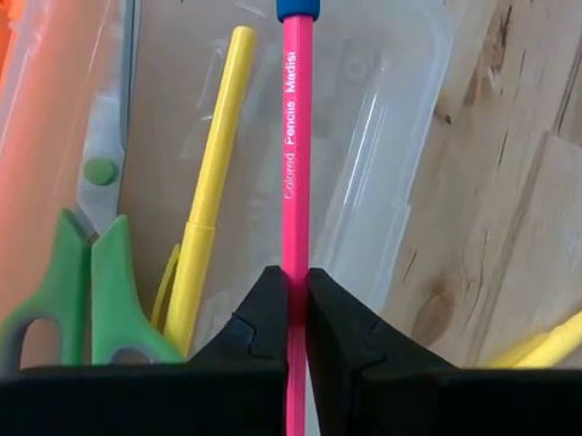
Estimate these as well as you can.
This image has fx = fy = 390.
<question>What distance separates pixel (302, 360) from the camera?</question>
<answer>~9.3 centimetres</answer>
<question>What's the camera's distance to pixel (523, 267)?</question>
<answer>~19.6 centimetres</answer>
<question>Does pixel (455, 74) sit beyond the 13 centimetres mark from the camera?</question>
<answer>yes</answer>
